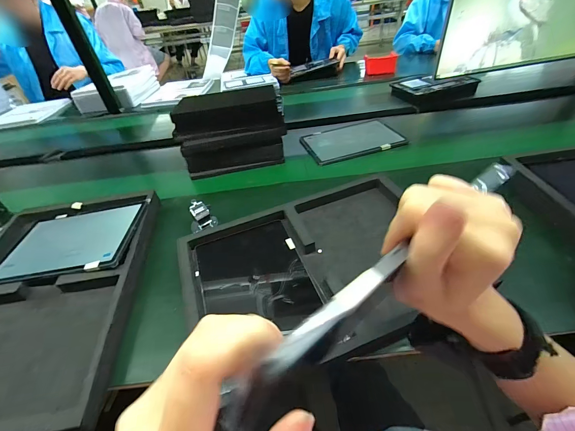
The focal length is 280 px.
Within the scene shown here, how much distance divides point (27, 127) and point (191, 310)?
1.589 meters

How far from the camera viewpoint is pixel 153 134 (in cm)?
133.2

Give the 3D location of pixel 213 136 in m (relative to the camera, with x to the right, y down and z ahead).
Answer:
(-0.187, -0.200, 0.717)

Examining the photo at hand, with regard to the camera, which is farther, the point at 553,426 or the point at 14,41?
the point at 14,41

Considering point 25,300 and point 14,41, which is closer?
point 25,300

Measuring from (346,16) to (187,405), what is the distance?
1.912 metres

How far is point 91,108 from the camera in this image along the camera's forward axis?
4.256 feet

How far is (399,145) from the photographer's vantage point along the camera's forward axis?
2.523ft

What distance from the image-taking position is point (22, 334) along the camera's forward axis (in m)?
0.438

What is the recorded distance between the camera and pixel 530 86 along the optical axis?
6.515ft

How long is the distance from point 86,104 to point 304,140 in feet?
3.603

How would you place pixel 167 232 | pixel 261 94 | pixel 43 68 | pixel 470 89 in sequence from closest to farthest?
1. pixel 167 232
2. pixel 261 94
3. pixel 470 89
4. pixel 43 68

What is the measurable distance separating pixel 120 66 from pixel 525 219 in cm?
212.7

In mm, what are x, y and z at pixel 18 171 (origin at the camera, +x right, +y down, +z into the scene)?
(-1227, -200, 1292)

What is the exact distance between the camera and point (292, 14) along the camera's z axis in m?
1.471

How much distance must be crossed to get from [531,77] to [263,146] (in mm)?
2283

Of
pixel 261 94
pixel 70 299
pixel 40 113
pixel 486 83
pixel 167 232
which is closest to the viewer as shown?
pixel 70 299

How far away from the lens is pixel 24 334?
0.439m

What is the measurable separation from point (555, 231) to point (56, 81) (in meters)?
1.980

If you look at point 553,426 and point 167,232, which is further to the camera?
point 167,232

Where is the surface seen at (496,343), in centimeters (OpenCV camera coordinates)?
(15.9, 9.7, 21.6)

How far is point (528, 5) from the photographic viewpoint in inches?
32.33

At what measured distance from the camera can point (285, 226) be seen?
0.527 m
